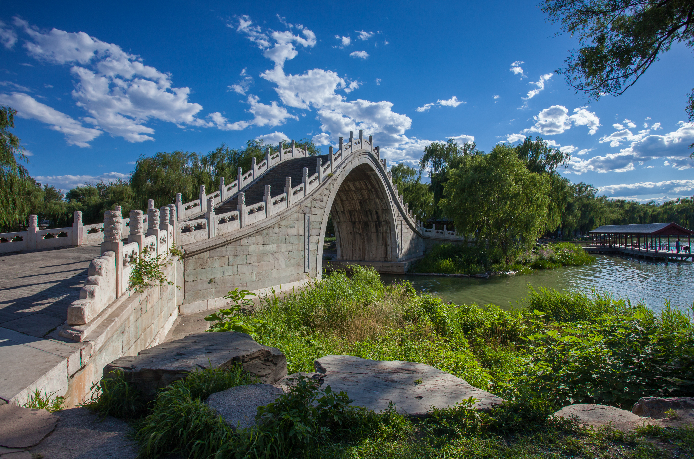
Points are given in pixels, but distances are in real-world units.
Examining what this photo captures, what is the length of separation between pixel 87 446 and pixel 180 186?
63.4ft

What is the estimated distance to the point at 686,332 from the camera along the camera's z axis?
4.21 meters

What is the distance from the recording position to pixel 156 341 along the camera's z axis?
545cm

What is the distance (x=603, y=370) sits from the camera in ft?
11.9

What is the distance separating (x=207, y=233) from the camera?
28.1ft

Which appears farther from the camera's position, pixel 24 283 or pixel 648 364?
pixel 24 283

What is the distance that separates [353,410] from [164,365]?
1.56 meters

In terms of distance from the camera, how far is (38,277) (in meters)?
5.70

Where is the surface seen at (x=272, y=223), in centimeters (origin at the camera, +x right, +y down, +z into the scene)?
(-235, -20, 1092)

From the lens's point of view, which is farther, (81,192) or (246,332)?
(81,192)

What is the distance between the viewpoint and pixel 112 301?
3.82 metres

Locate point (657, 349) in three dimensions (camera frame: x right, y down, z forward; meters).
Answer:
(3.41, 1.31, 3.77)

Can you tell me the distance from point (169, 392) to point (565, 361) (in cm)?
393

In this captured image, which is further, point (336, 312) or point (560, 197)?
point (560, 197)

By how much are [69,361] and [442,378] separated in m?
3.36

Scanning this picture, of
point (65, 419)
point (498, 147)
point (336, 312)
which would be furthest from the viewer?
point (498, 147)

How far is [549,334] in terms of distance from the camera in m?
4.20

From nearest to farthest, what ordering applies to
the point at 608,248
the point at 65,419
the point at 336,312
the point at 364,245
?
the point at 65,419, the point at 336,312, the point at 364,245, the point at 608,248

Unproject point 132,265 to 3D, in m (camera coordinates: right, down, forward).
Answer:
(-2.89, 0.49, 4.64)

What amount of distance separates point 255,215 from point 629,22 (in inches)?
357

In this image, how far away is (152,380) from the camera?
265 centimetres

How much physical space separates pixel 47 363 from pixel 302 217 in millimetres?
10083

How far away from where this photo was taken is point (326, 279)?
10.6m
